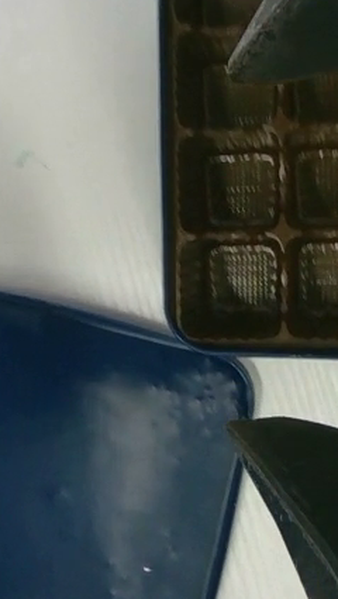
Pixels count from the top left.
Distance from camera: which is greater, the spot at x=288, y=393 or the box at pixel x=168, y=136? spot at x=288, y=393
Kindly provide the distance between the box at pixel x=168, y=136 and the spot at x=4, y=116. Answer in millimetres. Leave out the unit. 119
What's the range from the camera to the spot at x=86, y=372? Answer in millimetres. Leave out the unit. 316
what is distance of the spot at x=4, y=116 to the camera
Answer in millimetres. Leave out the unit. 316
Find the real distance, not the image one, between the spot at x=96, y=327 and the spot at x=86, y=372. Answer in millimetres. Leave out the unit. 24
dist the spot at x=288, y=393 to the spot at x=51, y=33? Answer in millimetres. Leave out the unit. 218
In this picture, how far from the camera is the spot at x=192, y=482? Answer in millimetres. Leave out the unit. 309
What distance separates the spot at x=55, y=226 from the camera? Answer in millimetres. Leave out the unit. 315
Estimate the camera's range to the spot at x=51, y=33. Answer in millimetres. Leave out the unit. 305
